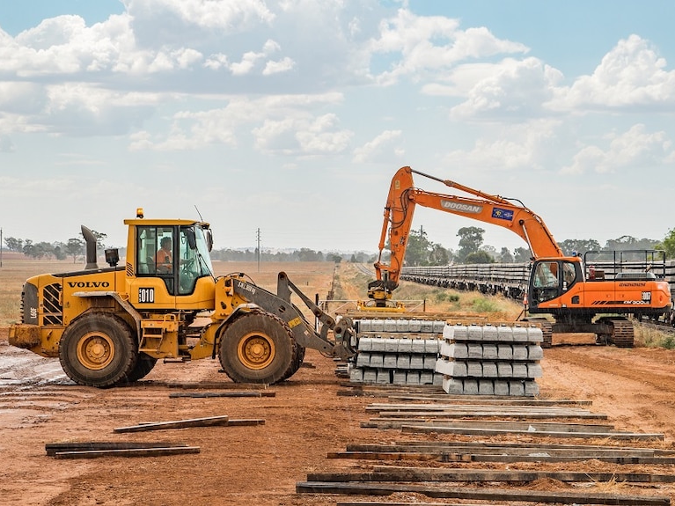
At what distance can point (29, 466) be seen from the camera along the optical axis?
10868mm

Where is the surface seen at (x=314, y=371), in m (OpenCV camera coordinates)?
(-0.47, 2.43, 20.65)

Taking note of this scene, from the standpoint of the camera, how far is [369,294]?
2735 centimetres

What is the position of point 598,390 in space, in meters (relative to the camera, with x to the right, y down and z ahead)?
(4.72, 2.48, 18.13)

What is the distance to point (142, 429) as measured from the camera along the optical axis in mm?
12960

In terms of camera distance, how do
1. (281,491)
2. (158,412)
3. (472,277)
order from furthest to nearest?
(472,277) → (158,412) → (281,491)

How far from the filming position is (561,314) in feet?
92.0

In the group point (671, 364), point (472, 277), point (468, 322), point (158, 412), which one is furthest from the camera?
point (472, 277)

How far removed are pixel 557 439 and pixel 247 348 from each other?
6653mm

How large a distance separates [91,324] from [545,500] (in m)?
10.5

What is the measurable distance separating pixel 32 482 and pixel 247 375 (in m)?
7.59

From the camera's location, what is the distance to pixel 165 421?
13.9m

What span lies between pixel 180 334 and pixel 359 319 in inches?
132

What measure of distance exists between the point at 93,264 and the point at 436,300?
139ft

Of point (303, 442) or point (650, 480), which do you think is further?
point (303, 442)

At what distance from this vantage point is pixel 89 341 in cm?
1782

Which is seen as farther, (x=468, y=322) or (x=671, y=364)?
(x=671, y=364)

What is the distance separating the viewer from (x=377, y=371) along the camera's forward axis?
1774 cm

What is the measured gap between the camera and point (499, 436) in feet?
41.8

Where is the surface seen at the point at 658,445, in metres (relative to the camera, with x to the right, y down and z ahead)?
(3.96, 2.38, 12.38)

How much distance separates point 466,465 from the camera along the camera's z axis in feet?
35.4

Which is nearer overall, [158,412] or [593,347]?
[158,412]

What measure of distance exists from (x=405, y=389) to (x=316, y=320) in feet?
23.1
